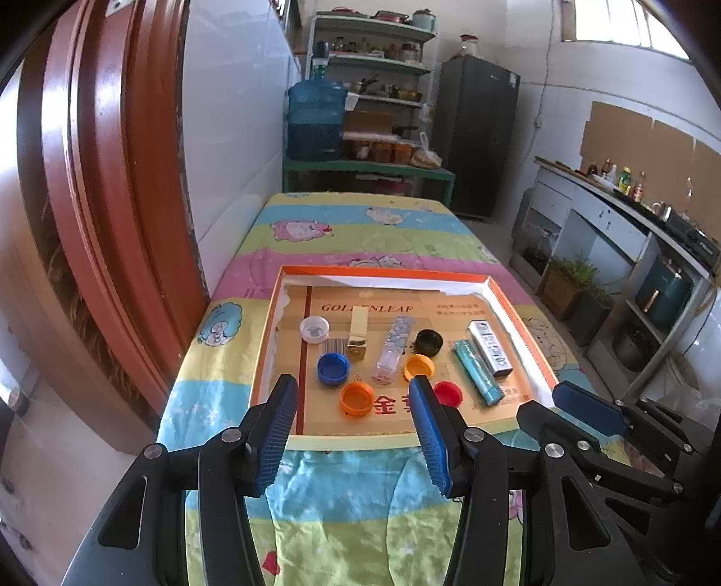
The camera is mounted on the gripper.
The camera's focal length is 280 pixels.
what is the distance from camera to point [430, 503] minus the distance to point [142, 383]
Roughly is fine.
about -0.14 m
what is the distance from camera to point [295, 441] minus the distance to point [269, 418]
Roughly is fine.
about 0.10 m
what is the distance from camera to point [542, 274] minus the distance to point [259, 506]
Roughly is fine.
about 1.16 m
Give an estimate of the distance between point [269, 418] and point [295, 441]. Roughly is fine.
about 0.11 m
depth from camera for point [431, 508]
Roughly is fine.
about 0.17 m
